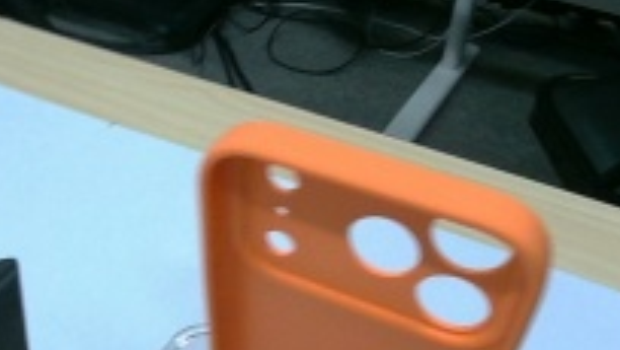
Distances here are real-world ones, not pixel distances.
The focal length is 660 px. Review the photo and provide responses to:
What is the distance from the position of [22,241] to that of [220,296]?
196 mm

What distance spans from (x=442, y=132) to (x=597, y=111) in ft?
2.207

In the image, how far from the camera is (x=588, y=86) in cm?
91.9

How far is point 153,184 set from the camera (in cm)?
36.3

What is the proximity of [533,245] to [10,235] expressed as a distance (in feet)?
0.926

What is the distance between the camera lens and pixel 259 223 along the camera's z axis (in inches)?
6.22

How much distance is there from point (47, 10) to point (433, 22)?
1.047 m

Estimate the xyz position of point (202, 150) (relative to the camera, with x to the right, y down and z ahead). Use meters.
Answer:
(-0.069, -0.015, 0.421)

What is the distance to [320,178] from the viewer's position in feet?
0.434

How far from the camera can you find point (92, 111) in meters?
0.448

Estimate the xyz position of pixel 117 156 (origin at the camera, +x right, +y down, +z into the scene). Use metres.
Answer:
(-0.112, -0.010, 0.380)

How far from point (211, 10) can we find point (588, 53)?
102.2 cm

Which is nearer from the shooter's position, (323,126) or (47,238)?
(47,238)

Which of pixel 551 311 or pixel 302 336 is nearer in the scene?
pixel 302 336

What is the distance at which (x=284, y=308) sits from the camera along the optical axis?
168mm

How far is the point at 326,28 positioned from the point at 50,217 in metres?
1.619

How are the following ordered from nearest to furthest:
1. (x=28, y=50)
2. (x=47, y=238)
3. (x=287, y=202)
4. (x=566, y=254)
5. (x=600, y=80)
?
1. (x=287, y=202)
2. (x=47, y=238)
3. (x=566, y=254)
4. (x=28, y=50)
5. (x=600, y=80)

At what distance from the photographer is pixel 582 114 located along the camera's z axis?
2.841 ft

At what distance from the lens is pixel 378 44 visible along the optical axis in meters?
1.850

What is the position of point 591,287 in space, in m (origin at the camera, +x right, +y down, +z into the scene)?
(0.137, 0.056, 0.326)

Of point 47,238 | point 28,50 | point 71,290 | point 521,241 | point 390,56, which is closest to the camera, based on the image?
point 521,241

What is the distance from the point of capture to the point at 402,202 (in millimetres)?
127
